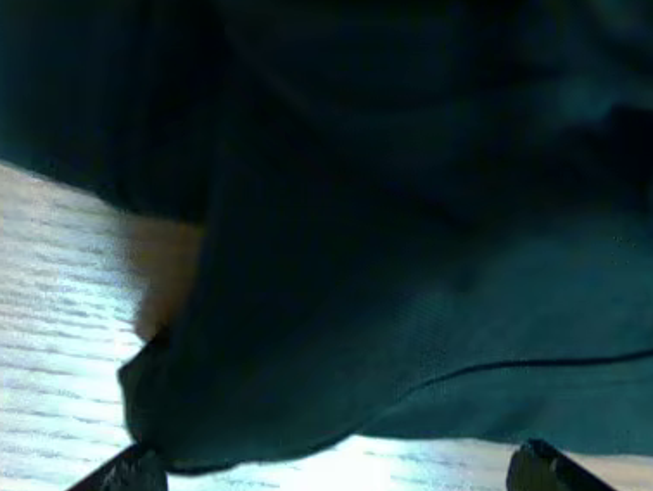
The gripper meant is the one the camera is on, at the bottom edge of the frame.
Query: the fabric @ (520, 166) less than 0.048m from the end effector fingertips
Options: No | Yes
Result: No
